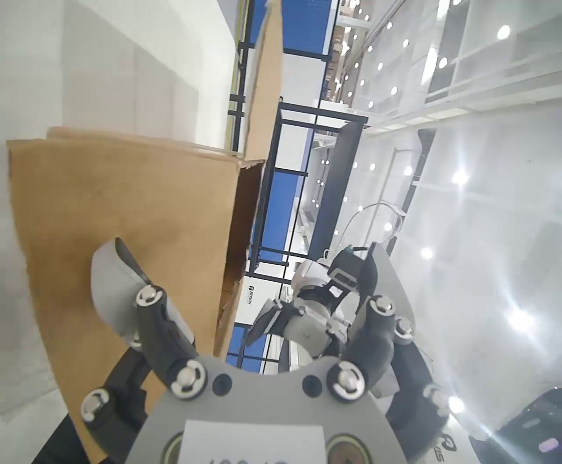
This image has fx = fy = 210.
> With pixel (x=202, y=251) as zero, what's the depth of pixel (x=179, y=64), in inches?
6.4 inches.
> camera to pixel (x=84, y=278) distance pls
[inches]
4.5 inches.
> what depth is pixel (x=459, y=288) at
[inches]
122.0 inches.
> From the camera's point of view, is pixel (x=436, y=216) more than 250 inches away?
No.
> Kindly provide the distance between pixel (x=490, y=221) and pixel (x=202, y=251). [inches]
157.8 inches.
